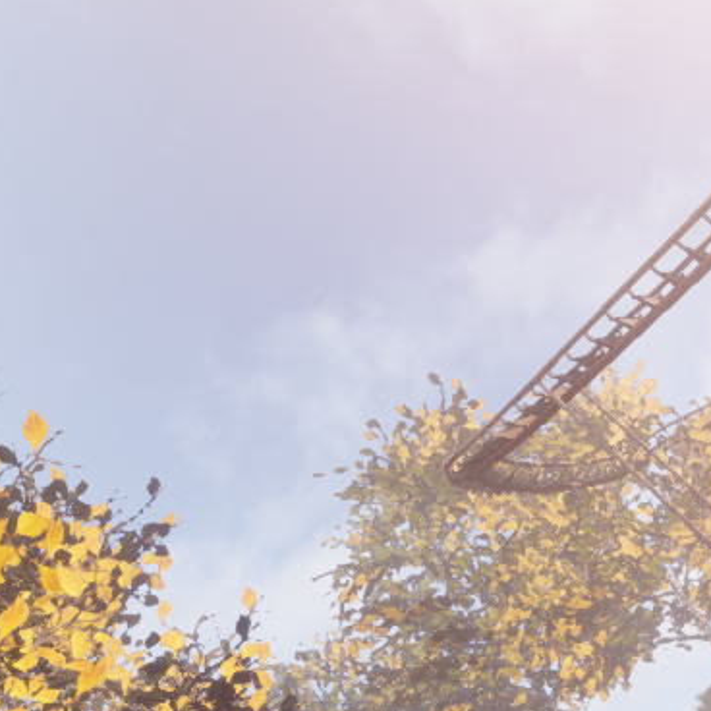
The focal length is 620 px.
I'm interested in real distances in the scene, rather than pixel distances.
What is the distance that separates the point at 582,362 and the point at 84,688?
1587cm

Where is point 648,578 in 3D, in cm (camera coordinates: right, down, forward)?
(2127, 1618, 4005)

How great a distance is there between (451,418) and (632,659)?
24537 mm

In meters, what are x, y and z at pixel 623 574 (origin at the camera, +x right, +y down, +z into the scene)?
(19.12, 15.64, 39.66)

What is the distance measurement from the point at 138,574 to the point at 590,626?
90.6ft

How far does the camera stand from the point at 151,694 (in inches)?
900

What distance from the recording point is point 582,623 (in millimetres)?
38770

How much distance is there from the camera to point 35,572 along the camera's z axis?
26206 mm

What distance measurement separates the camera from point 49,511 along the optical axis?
85.3 ft

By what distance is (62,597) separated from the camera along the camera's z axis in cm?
2656

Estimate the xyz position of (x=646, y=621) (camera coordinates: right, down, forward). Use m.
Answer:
(24.49, 22.35, 45.94)

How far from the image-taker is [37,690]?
57.0ft

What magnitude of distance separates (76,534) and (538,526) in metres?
29.1

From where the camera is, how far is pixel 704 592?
135 ft

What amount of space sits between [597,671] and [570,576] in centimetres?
928

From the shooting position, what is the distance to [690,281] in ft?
55.9

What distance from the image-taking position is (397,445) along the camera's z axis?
54377mm

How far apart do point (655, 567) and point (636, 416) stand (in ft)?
50.0
